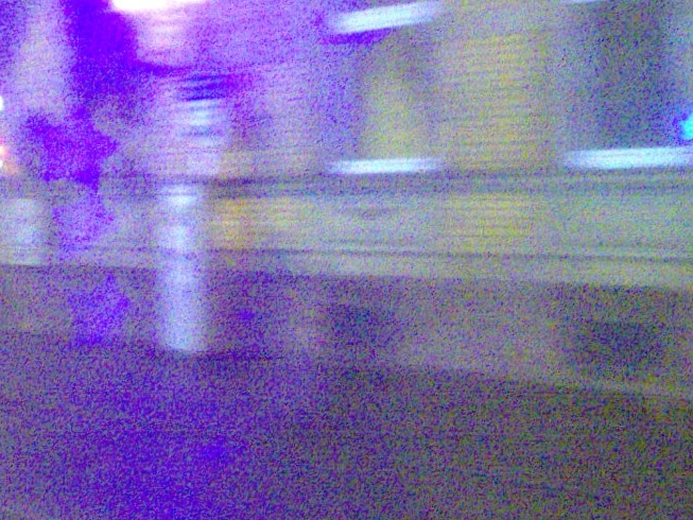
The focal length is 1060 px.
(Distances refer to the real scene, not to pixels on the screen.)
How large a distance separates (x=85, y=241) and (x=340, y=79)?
11.9 feet

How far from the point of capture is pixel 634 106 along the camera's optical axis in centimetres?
927

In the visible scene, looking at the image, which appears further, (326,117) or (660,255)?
(326,117)

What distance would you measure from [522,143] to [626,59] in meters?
1.09

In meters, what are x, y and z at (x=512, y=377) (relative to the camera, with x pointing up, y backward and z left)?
(-0.91, -9.03, -1.29)

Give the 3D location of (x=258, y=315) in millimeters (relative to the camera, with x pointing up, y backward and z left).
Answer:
(-530, -10347, 869)

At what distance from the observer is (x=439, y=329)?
937 cm

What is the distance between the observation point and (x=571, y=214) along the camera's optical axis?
353 inches

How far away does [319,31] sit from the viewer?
33.4 feet

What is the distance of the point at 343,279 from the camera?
1000 cm

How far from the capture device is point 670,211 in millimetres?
8638

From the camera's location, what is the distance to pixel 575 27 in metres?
9.13

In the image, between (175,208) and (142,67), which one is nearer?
(175,208)

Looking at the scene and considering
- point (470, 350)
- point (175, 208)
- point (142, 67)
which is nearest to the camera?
point (470, 350)

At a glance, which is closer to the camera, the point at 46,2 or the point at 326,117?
the point at 326,117

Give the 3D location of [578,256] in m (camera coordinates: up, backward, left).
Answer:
(0.04, -8.92, -1.80)

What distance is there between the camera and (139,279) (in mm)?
11071

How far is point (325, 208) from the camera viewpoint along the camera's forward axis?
10149 millimetres

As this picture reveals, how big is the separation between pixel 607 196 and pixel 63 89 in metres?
6.33

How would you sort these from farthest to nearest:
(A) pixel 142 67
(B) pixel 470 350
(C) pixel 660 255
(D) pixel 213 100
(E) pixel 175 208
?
(A) pixel 142 67 → (E) pixel 175 208 → (D) pixel 213 100 → (B) pixel 470 350 → (C) pixel 660 255

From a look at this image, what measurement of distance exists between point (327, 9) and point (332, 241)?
7.13 ft

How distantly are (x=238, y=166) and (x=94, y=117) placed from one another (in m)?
2.53

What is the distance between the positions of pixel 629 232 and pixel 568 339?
94 centimetres
